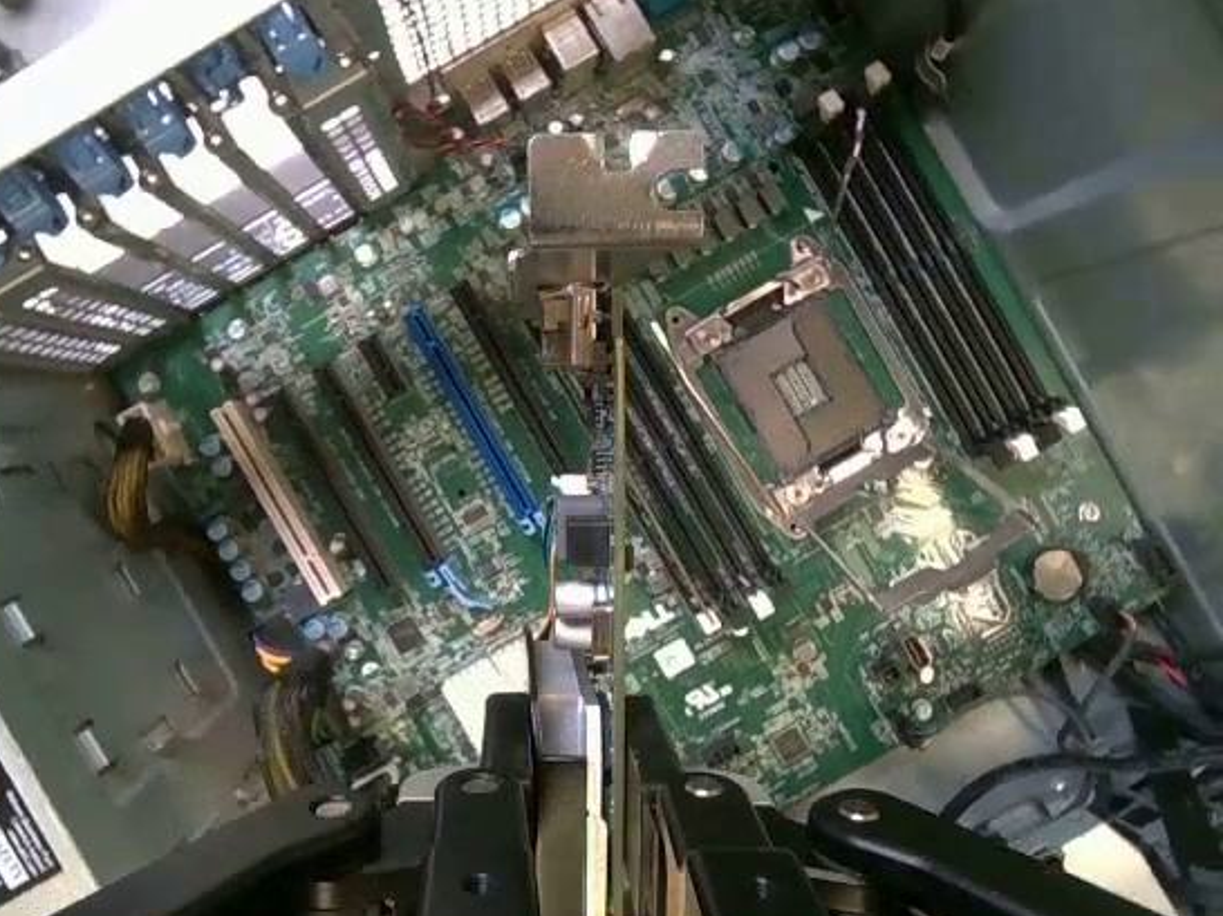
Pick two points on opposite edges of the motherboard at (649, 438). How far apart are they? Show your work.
Actual size ≈ 30.4 cm
Edges: (306, 638), (986, 242)
Apparent size = sqrt((986 - 306)^2 + (638 - 242)^2) = 787 px
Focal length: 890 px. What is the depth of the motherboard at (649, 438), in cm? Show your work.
Depth = focal length * actual size / apparent size = 890 * 30.4 / 787 = 34.4 cm
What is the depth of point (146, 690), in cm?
26.8
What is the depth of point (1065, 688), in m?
0.348
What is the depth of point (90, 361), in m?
0.330
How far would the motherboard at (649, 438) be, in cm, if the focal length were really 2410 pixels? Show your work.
Depth = focal length * actual size / apparent size = 2410 * 30.4 / 787 = 93.1 cm
